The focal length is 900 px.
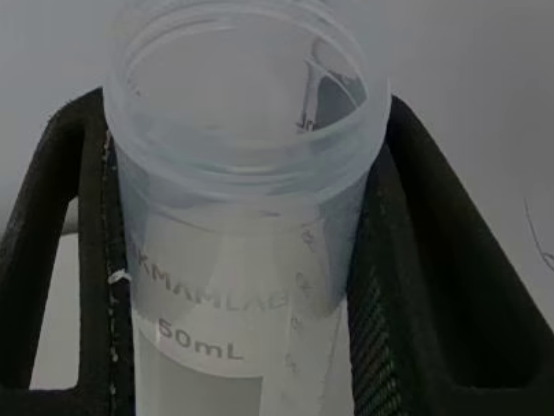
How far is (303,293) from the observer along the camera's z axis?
149 millimetres

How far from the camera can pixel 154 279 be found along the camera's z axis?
0.148 m

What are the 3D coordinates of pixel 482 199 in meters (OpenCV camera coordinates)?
(0.059, -0.003, 0.275)

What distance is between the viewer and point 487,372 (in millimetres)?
124

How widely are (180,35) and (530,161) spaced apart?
0.122 meters

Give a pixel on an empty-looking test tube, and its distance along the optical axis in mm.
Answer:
[242,224], 135 mm

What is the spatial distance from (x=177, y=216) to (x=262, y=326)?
2.6cm

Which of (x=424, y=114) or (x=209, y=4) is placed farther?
(x=424, y=114)

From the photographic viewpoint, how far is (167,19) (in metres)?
0.158

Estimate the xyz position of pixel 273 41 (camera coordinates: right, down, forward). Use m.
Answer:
(-0.001, -0.031, 0.164)

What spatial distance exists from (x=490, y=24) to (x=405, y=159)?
112 millimetres

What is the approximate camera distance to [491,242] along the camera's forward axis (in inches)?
5.22

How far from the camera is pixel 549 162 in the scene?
239mm

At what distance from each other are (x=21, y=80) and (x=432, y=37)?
140 millimetres

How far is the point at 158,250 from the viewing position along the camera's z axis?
143mm

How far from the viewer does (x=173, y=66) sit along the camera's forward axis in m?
0.162
